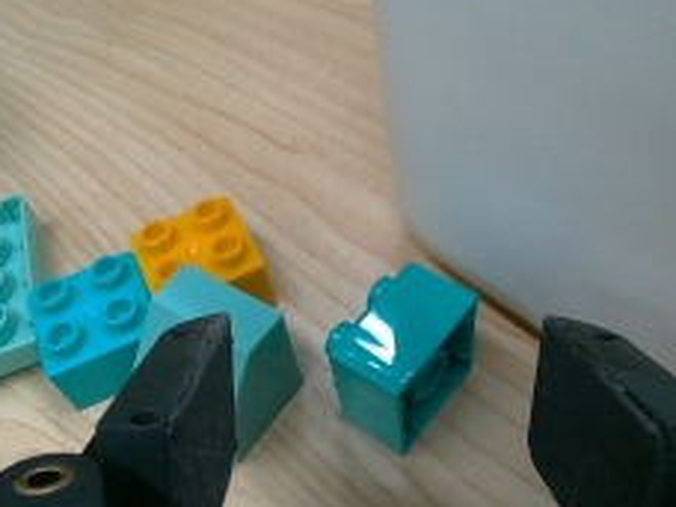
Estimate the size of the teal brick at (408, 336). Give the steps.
Real span: about 4.2 cm
Edge pixels: (352, 422), (447, 279)
Apparent span = sqrt((447 - 352)^2 + (422 - 279)^2) = 172 px
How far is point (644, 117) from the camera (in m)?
0.096
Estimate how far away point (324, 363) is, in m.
0.176
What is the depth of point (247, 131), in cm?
23.5
